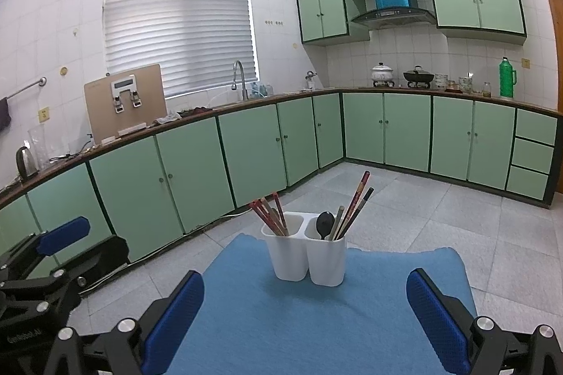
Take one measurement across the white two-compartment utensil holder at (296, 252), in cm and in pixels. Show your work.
Physical size ≈ 14.1 cm
Edge pixels: (268, 246), (345, 250)
Size in the image = sqrt((345 - 268)^2 + (250 - 246)^2) = 77 px
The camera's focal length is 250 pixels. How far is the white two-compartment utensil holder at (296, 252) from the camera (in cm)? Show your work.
Distance = focal length * physical size / size in the image = 250 * 14.1 / 77 = 45.8 cm
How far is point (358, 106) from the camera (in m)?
2.318
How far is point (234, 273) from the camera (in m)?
0.530
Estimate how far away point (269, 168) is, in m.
1.920
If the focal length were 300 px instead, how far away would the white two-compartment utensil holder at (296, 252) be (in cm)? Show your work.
Distance = focal length * physical size / size in the image = 300 * 14.1 / 77 = 54.9 cm
